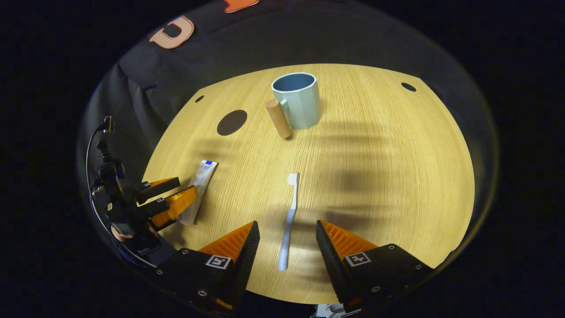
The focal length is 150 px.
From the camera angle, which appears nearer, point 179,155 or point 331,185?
point 331,185

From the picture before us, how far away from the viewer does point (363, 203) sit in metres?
0.176

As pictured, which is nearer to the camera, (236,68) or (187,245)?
(187,245)

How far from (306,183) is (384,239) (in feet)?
0.547

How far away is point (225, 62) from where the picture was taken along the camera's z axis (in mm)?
414

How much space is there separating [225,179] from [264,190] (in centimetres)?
9.0

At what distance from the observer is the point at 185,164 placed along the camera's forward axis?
1.059 ft

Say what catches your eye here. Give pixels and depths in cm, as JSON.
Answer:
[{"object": "white toothbrush", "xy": [288, 220], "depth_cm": 19.4}, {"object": "cup", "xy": [298, 99], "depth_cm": 19.9}]

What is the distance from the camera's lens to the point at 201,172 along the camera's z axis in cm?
27.5

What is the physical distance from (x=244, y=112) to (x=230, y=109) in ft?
0.226

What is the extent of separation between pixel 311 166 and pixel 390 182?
0.449 feet

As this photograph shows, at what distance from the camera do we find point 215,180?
26.8cm

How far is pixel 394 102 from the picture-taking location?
233mm

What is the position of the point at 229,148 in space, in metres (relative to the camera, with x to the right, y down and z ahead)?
(-0.118, -0.036, 0.295)

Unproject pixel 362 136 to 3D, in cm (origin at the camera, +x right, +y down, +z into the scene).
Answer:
(14.3, -5.4, 22.3)

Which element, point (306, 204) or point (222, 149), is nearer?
point (306, 204)

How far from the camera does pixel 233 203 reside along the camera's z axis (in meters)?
0.233

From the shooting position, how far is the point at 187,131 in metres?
0.399
